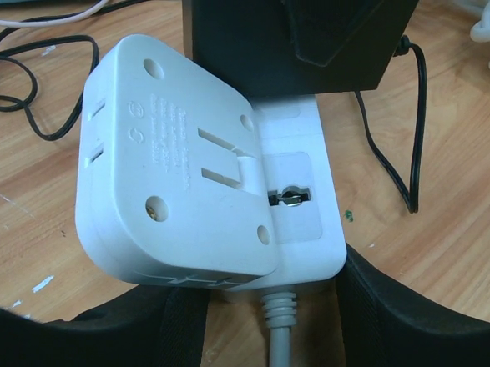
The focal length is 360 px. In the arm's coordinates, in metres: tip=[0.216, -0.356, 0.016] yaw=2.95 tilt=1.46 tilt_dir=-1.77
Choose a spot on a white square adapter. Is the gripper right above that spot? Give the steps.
White square adapter: pixel (207, 212)
Going straight down, the gripper lands at: (277, 248)
Gap right in the picture ~ -0.019 m
Gap up in the picture ~ -0.019 m, ignoring height (the point only appears above the landing spot because of the viewpoint)
Picture right, in the arm's axes = (cos(yaw), sin(yaw)) = (cos(2.95), sin(2.95)) = (-0.982, 0.190)
Picture up, in the arm's axes = (-sin(yaw), cos(yaw)) = (-0.190, -0.982)
Move = gap right * picture right + gap up * picture up = -0.019 * (-0.982, 0.190) + (-0.019) * (-0.190, -0.982) = (0.022, 0.015) m
Goal = tip + move = (0.216, -0.356) + (0.022, 0.015) = (0.238, -0.341) m
Length of the move = sqrt(0.022**2 + 0.015**2) = 0.027 m
Lined up (within 0.02 m)? 0.027 >= 0.02, so no
